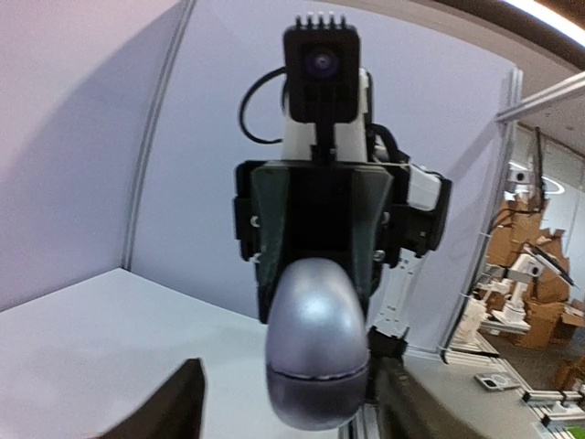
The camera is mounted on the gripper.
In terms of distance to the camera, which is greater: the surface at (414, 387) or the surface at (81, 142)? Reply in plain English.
When the surface at (414, 387) and the surface at (81, 142) are compared by camera distance, the farther is the surface at (81, 142).
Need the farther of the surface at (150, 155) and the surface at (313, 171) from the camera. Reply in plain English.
Between the surface at (150, 155) and the surface at (313, 171), the more distant from the lens is the surface at (150, 155).
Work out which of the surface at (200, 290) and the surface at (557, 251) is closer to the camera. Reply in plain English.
Between the surface at (200, 290) and the surface at (557, 251), the lens is nearest to the surface at (200, 290).
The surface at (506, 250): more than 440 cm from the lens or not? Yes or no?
No.
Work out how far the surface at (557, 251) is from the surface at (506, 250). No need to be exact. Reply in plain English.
The estimated distance from the surface at (506, 250) to the surface at (557, 251) is 104 cm.
